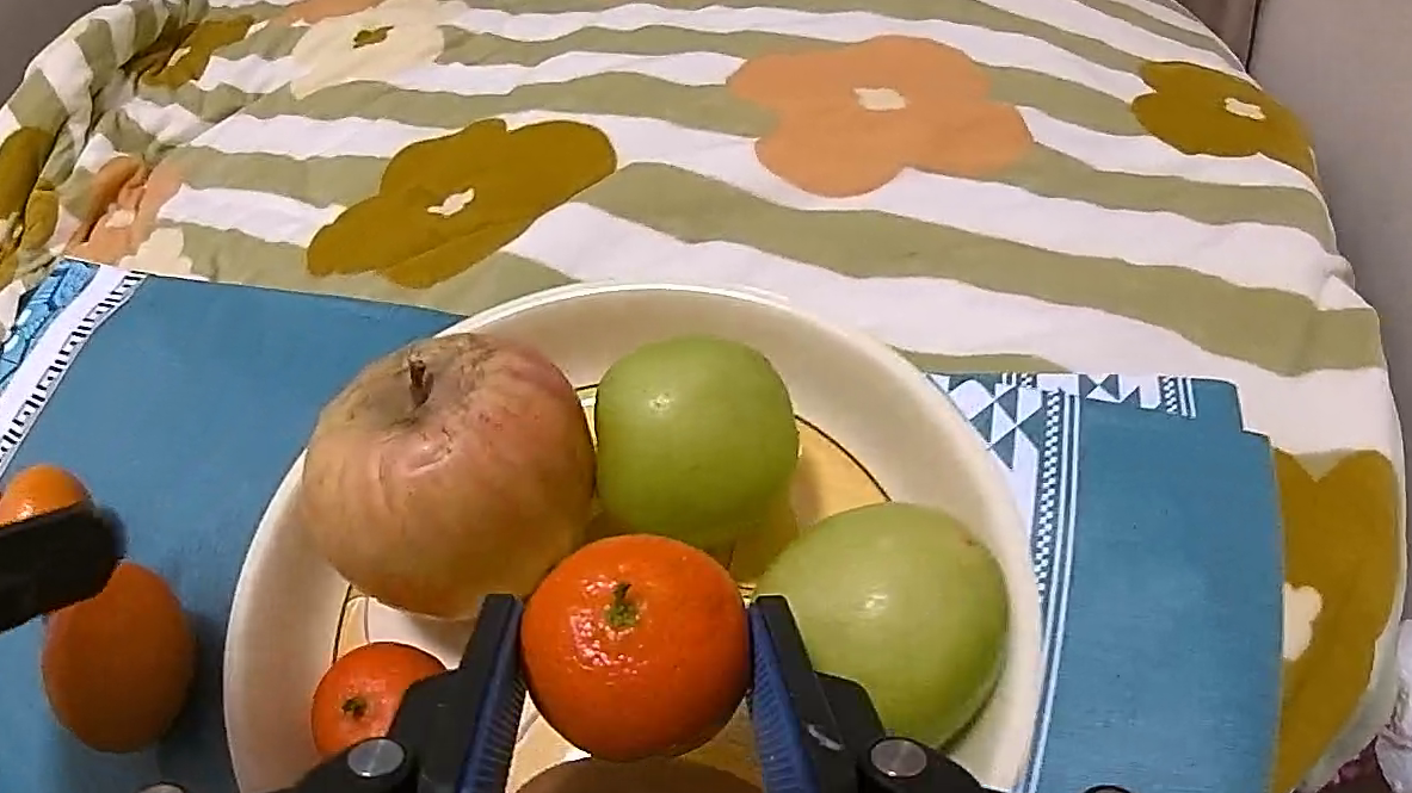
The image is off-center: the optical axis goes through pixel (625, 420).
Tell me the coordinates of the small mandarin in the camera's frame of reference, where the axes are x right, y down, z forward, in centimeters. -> (0.1, 2.9, 9.9)
